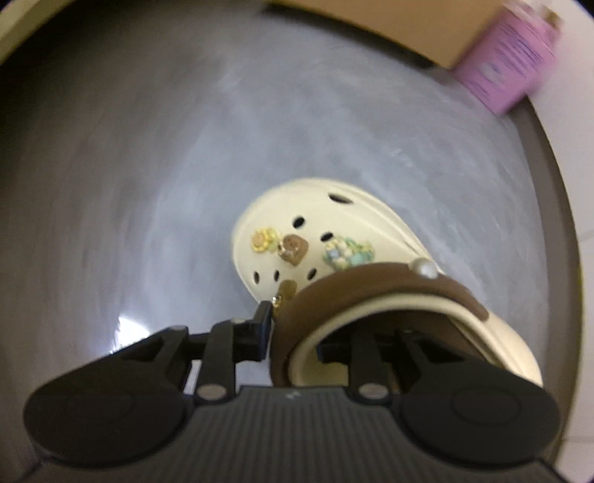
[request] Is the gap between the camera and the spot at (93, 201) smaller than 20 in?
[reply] yes
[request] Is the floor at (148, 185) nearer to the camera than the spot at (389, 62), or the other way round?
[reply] The floor at (148, 185) is nearer.
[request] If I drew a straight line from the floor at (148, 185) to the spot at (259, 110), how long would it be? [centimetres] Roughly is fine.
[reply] roughly 16 cm
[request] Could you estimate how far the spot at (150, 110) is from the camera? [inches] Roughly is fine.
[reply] Estimated at 11 in.
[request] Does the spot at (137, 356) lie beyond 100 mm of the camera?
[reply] no
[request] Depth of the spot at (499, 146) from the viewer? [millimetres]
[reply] Estimated at 460 mm.
